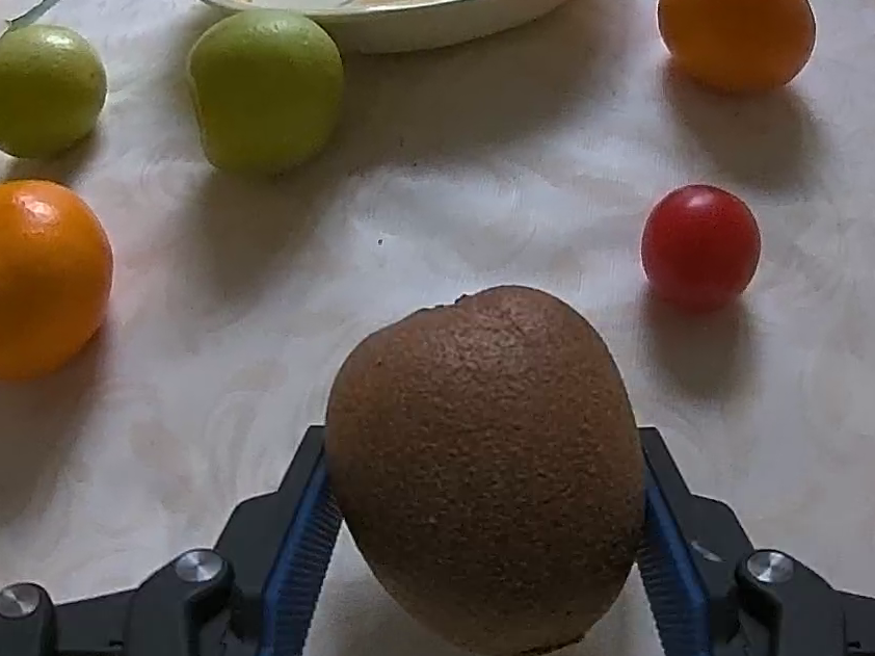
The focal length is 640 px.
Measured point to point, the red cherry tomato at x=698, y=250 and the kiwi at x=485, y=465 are 3.4 in apart.
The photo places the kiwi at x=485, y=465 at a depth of 3.4 in.
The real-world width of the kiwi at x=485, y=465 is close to 1.8 in.
